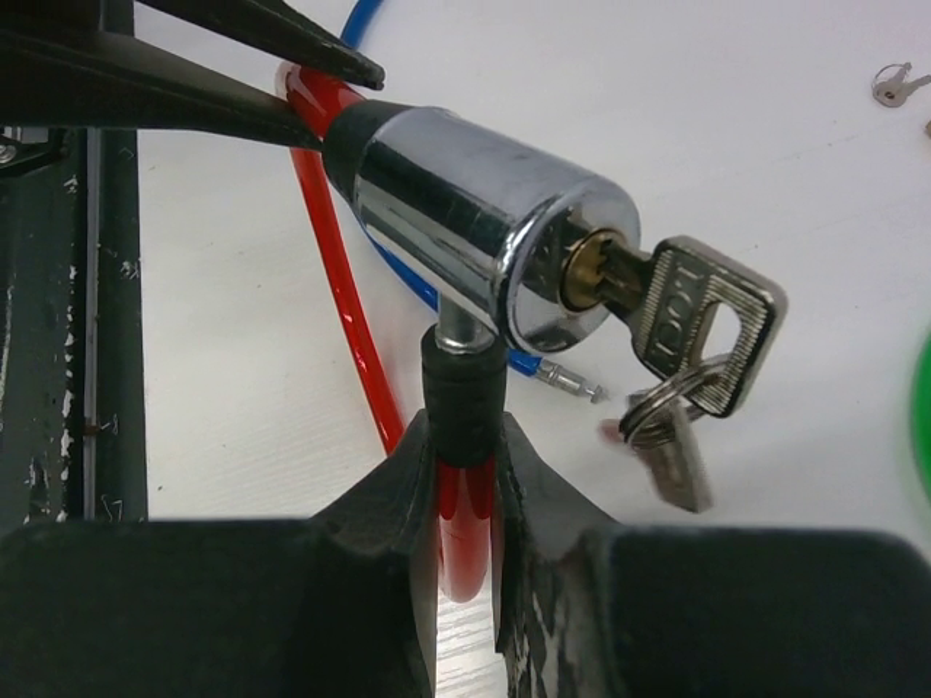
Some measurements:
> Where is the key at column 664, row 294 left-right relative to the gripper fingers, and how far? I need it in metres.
Right by 0.027 metres
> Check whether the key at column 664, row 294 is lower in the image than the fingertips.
No
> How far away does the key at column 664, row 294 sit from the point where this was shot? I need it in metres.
0.076 metres
